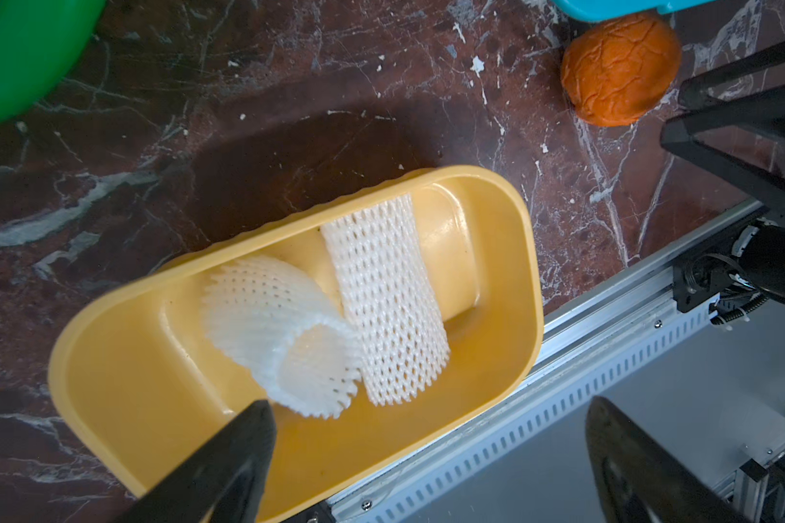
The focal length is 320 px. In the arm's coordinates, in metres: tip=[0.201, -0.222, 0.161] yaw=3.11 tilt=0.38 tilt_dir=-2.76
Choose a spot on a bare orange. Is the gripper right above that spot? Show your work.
Bare orange: at (620, 69)
Spot straight below the gripper: (364, 261)
Gap right in the image: about 0.162 m
Gap up in the image: about 0.103 m
Image right, in the arm's axes = (cos(yaw), sin(yaw)) = (cos(3.11), sin(3.11)) = (-1.000, 0.032)
Image up, in the arm's axes = (-sin(yaw), cos(yaw)) = (-0.032, -1.000)
Move = gap right * image right + gap up * image up = 0.162 * (-1.000, 0.032) + 0.103 * (-0.032, -1.000) = (-0.165, -0.098) m
Target = tip + move = (0.201, -0.222) + (-0.165, -0.098) = (0.036, -0.320) m
Distance to move = sqrt((-0.165)^2 + (-0.098)^2) = 0.192 m
Lined up (within 0.02 m)? 0.192 >= 0.02, so no
